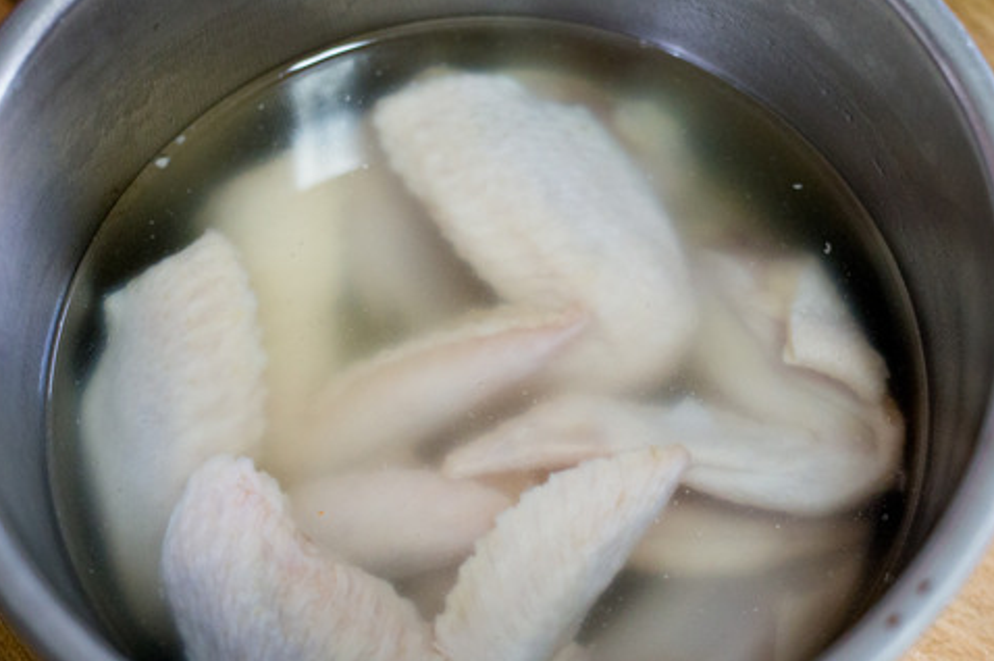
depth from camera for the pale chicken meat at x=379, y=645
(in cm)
It's 37.2 centimeters away.
